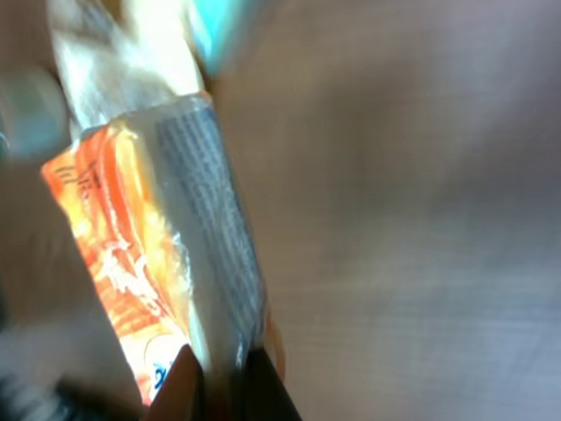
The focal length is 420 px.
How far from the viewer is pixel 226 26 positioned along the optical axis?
201 millimetres

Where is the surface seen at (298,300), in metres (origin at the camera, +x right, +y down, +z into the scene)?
(0.011, 0.057, 0.264)

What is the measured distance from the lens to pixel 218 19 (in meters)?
0.196

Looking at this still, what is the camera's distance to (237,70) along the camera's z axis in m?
0.231

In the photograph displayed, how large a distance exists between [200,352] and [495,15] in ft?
0.557

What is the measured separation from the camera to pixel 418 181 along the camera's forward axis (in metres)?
0.205

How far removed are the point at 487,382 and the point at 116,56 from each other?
263mm

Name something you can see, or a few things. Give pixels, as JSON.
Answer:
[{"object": "packet", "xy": [144, 255]}, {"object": "white printed panel", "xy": [207, 180]}]

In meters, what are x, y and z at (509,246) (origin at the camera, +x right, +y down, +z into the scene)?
(0.100, 0.016, 0.195)

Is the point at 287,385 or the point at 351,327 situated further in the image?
the point at 287,385

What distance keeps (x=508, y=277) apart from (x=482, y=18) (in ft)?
0.366

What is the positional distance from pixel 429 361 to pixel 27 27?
37.0cm

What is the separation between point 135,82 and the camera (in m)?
0.228

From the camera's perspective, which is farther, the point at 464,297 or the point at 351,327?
the point at 351,327

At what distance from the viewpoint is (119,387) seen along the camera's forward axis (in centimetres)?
42.5

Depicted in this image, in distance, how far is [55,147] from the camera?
338mm

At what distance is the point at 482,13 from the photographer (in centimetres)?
17.2

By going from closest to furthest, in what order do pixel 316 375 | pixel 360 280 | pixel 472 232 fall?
pixel 472 232 → pixel 360 280 → pixel 316 375
